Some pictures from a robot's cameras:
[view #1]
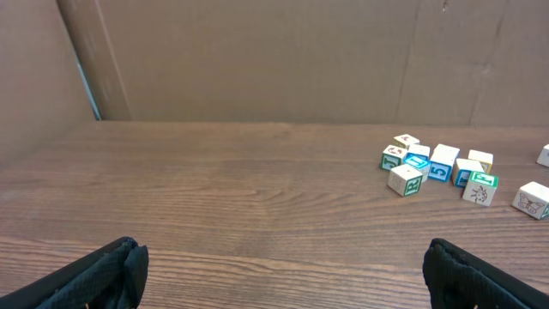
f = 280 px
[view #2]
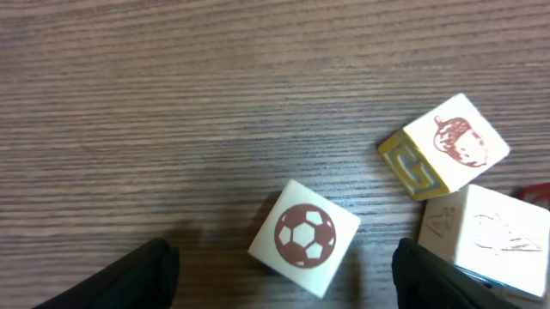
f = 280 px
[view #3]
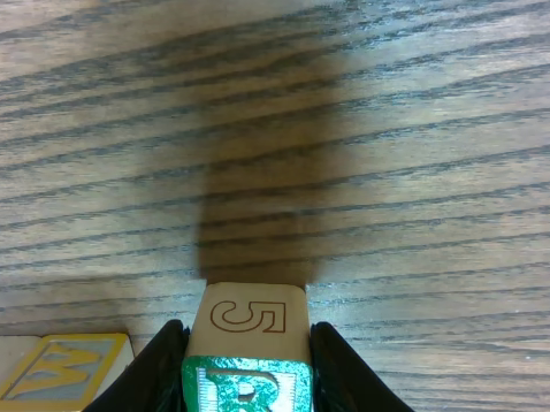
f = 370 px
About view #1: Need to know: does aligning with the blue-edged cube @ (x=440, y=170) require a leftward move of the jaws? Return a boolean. false
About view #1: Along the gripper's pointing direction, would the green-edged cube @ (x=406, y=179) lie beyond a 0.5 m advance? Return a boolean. false
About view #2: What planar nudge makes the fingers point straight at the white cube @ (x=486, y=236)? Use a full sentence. Depth aside, aligning with the white cube @ (x=486, y=236) needs a move of 0.075 m right and 0.004 m up.
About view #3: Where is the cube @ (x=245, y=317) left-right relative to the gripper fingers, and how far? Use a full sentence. Compared with the fingertips, the cube @ (x=245, y=317) sits off to the side by 0.004 m left.
